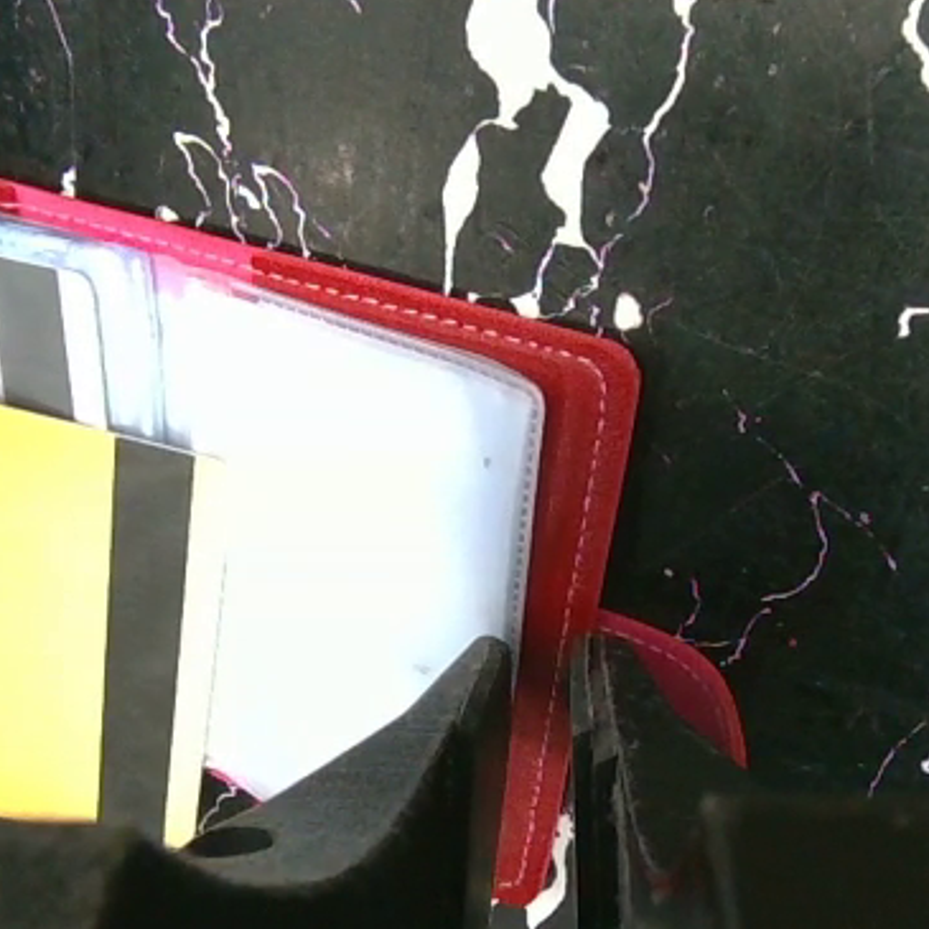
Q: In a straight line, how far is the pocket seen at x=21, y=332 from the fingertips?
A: 3.7 inches
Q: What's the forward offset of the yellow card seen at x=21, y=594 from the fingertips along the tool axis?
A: 0.8 inches
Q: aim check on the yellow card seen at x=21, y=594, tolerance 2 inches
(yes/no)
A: No
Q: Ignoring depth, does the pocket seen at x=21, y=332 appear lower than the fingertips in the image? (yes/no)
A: No
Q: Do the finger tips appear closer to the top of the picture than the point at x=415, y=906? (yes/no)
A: Yes
